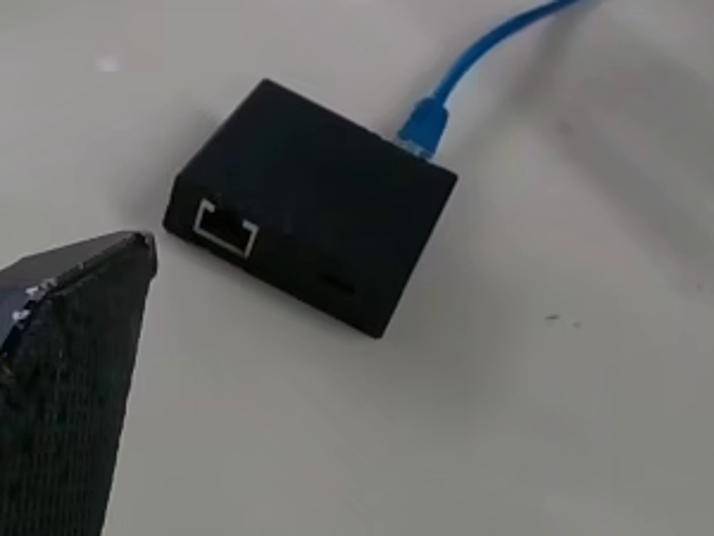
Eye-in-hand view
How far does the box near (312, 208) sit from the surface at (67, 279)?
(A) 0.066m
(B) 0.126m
(B)
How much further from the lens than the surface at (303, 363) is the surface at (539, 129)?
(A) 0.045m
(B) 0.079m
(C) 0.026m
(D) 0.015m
(B)
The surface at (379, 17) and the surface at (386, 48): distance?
0.015m
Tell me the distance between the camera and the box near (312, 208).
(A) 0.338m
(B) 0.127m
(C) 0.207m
(C)
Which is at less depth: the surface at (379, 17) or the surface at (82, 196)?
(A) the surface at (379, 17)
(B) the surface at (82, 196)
(B)
